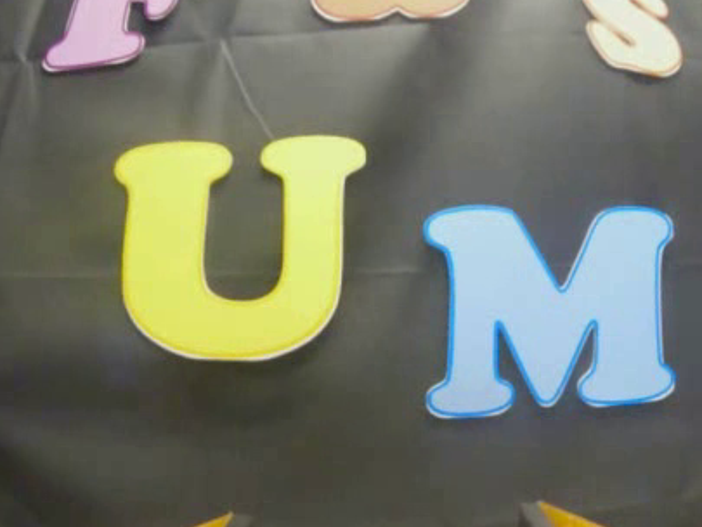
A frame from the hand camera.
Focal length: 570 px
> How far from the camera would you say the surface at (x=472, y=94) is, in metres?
Approximately 0.770 m.
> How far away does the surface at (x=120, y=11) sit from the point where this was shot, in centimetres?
Approximately 82.1 cm.
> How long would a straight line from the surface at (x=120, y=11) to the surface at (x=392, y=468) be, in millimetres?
Approximately 944 mm.
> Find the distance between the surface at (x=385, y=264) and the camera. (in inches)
Approximately 28.2 in.
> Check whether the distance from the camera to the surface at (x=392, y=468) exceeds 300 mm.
Yes.
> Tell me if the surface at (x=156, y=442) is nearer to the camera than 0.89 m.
Yes.
